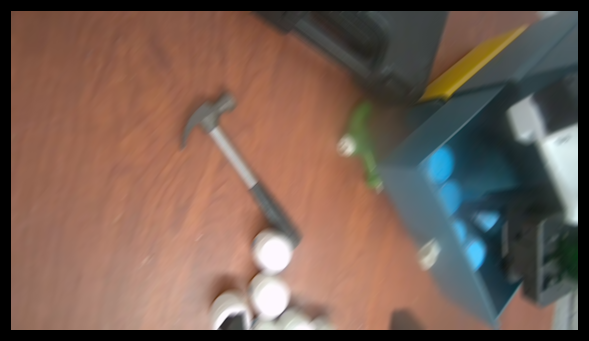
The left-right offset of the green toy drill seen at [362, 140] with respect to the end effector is 5.0 centimetres right.
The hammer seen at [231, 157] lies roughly 21.3 centimetres from the fingertips.
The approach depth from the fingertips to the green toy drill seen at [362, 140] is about 24.8 centimetres.
